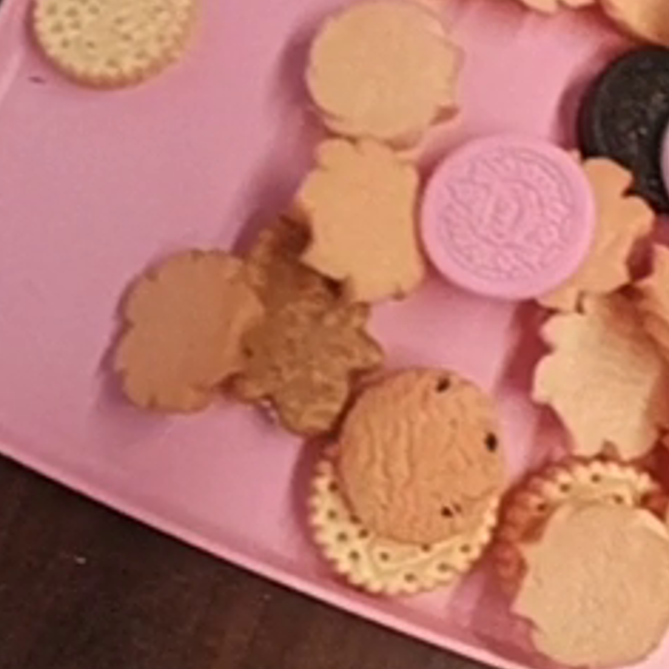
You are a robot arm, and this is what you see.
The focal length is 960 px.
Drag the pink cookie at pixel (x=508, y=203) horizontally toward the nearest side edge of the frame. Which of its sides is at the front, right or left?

right

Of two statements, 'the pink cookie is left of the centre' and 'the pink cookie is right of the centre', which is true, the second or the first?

the second

